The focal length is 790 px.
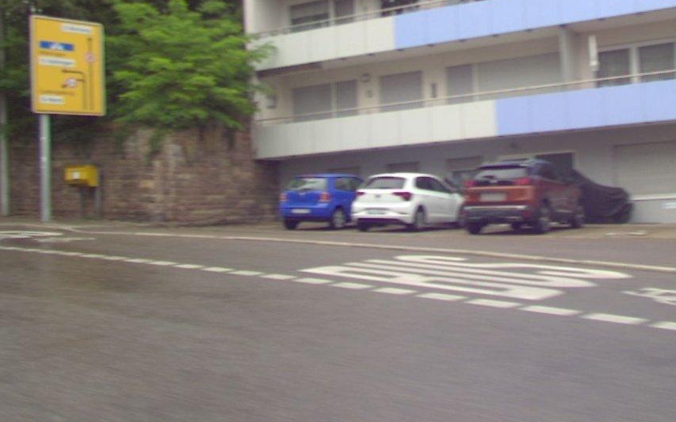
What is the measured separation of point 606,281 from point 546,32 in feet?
45.3

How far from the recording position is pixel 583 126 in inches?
781

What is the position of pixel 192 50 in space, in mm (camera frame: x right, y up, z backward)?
(-4416, 4847, -25103)

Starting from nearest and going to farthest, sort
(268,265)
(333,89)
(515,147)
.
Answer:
1. (268,265)
2. (515,147)
3. (333,89)

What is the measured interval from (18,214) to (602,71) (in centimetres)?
1799

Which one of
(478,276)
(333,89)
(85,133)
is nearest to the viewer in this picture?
(478,276)

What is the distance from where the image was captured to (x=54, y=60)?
2211cm

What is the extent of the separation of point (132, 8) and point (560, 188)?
44.1 feet

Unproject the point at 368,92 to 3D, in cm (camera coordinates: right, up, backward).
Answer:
(102, 371, -2526)

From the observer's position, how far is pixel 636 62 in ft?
67.6

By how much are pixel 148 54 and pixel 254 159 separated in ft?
15.5

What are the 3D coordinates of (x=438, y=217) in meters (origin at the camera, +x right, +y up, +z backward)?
(2.59, -0.16, -19.99)

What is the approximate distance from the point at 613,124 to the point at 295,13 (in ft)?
39.9

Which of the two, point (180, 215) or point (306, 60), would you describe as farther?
point (306, 60)

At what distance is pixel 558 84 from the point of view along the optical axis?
21.7 m

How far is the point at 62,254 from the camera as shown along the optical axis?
1455 cm

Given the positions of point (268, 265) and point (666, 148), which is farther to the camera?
point (666, 148)

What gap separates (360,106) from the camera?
25.4 meters

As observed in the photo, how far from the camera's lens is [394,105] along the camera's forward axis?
2305 centimetres

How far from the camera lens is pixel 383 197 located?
747 inches

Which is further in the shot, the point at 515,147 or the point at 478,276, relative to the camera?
the point at 515,147

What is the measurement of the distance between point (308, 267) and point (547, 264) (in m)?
3.37

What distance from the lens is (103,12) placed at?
25578 millimetres
